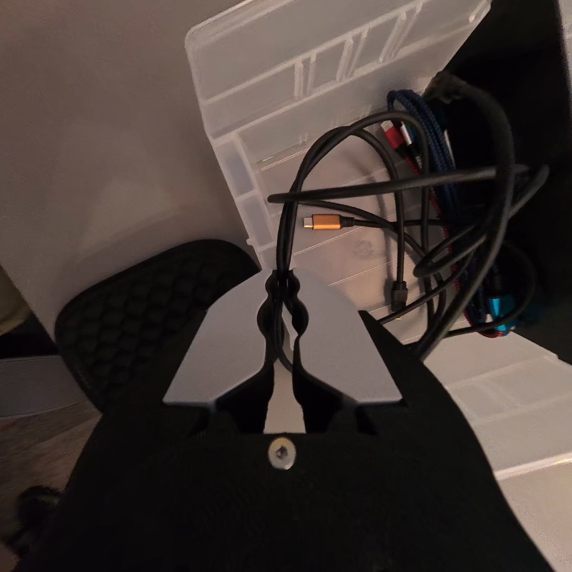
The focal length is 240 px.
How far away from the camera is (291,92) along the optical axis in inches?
4.69

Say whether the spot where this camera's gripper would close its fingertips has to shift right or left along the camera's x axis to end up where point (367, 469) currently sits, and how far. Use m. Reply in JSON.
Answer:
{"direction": "right", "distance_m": 0.017}

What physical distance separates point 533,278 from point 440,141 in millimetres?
92

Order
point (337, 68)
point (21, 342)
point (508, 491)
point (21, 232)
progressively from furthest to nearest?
point (21, 342) > point (508, 491) > point (21, 232) > point (337, 68)

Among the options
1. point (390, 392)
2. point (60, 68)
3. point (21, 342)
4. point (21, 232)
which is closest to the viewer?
point (390, 392)

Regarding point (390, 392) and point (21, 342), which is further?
point (21, 342)

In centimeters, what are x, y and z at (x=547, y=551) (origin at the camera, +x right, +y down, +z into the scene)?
(27.3, 27.7, 25.1)

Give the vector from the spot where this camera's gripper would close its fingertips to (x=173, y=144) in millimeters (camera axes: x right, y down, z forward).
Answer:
(-84, -101, 37)

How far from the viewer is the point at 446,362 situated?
184 mm

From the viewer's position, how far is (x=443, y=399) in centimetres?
6.4

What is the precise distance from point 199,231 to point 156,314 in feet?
0.242

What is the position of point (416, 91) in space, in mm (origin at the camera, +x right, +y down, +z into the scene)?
(88, -131, 162)

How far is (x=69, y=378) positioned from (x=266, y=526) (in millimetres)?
442

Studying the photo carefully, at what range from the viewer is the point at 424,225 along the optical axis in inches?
6.72

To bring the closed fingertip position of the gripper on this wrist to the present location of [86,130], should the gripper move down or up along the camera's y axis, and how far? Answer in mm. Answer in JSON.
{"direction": "up", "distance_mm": 111}

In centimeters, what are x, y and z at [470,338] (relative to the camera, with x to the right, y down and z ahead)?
(15.2, 4.3, 19.7)

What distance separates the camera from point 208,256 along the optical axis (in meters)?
0.179

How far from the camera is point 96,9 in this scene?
166 mm

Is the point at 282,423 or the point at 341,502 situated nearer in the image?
the point at 341,502

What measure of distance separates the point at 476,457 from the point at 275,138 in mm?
175

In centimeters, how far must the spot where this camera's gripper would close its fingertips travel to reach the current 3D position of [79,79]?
21.0

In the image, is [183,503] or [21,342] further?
[21,342]

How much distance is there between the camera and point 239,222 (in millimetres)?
193

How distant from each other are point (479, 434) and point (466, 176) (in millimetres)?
131

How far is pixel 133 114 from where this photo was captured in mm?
179

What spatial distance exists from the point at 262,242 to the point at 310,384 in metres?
0.088

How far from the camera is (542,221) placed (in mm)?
118
